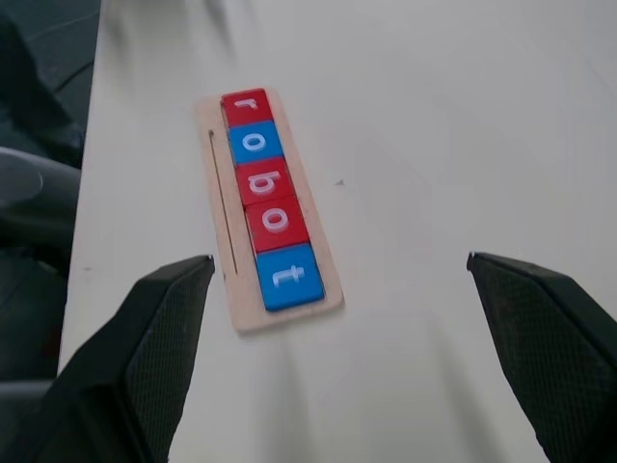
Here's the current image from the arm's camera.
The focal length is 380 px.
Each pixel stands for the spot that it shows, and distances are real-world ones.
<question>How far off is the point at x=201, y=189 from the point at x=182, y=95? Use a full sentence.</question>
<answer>The distance from the point at x=182, y=95 to the point at x=201, y=189 is 90 millimeters.</answer>
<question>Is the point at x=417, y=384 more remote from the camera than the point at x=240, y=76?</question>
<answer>No.</answer>
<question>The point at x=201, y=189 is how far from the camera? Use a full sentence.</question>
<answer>The point at x=201, y=189 is at a depth of 257 millimeters.</answer>
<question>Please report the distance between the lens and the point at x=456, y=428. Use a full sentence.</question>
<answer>Along the camera's viewing axis, the point at x=456, y=428 is 192 millimeters out.</answer>
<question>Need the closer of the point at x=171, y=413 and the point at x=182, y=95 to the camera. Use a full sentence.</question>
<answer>Between the point at x=171, y=413 and the point at x=182, y=95, the one closer to the camera is the point at x=171, y=413.</answer>
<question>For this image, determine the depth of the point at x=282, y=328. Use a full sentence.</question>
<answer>Along the camera's viewing axis, the point at x=282, y=328 is 215 millimeters out.</answer>
